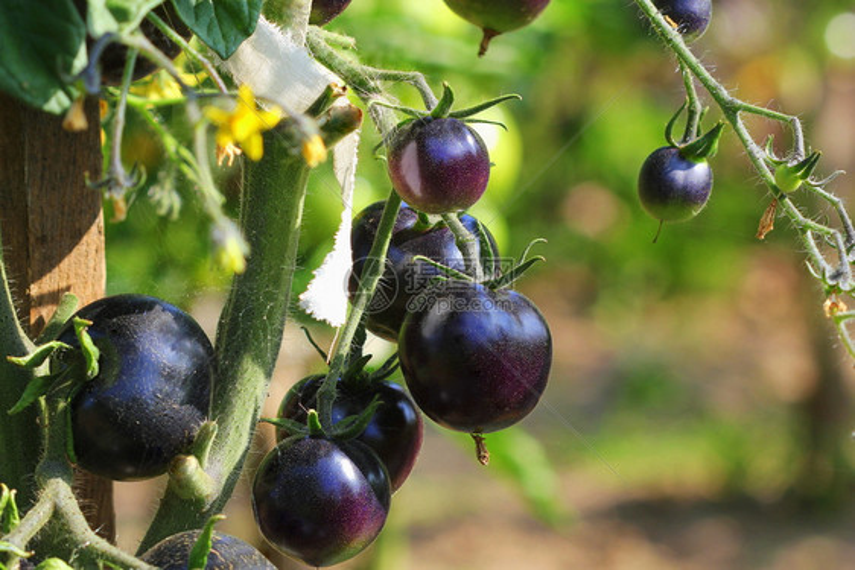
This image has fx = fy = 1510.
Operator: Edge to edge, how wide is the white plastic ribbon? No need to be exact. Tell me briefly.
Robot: roughly 3 centimeters
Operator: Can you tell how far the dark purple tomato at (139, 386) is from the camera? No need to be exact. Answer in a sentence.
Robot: That's 43 centimeters.
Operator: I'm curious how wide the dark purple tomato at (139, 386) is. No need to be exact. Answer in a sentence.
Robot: It measures about 5 centimeters.
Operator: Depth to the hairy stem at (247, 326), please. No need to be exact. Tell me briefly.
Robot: 47 centimeters.
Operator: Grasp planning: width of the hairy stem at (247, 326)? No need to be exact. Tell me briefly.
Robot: Probably around 2 centimeters.
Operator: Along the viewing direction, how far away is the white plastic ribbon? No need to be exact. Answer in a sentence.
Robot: The camera is 44 centimeters from the white plastic ribbon.
